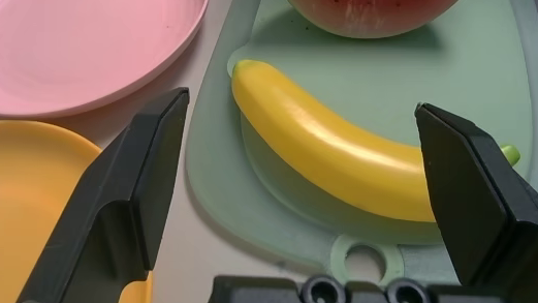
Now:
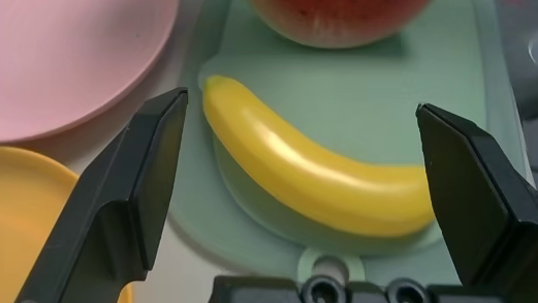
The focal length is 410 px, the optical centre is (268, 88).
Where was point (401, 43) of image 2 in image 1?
[436, 36]
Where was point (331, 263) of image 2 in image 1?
[366, 252]
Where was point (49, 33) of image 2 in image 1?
[82, 22]
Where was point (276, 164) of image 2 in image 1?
[307, 142]
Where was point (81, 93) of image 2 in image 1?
[110, 77]
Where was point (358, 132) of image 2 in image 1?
[393, 121]
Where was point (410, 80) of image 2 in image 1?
[447, 71]
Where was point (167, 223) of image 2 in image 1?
[191, 206]
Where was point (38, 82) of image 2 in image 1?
[69, 66]
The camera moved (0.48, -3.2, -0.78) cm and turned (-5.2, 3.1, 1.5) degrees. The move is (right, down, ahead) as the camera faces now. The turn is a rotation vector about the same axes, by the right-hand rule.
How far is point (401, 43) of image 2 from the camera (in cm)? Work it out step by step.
Same point in image 1: (436, 36)
Lens distortion: small
With the camera's turn undone = (436, 36) rotated by (5.2, -3.1, -1.5) degrees = (411, -5)
Shift in y = -5 - 43 = -48 px
Pixels from centre = -5 - 88 = -93 px
Depth = (focal length * move down - pixels from centre * move ahead) / shift = (410 * (-3.2) - (-93) * (-0.78)) / (-48) = (-1312 - 72.54) / (-48) = -1384.54 / (-48) = 28.8 cm
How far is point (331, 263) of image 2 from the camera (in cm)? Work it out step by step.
Same point in image 1: (366, 252)
Lens distortion: small
With the camera's turn undone = (366, 252) rotated by (5.2, -3.1, -1.5) degrees = (344, 206)
Shift in y = 206 - 263 = -57 px
Pixels from centre = 206 - 88 = 118 px
Depth = (focal length * move down - pixels from centre * move ahead) / shift = (410 * (-3.2) - 118 * (-0.78)) / (-57) = (-1312 - (-92.04)) / (-57) = -1219.96 / (-57) = 21.4 cm
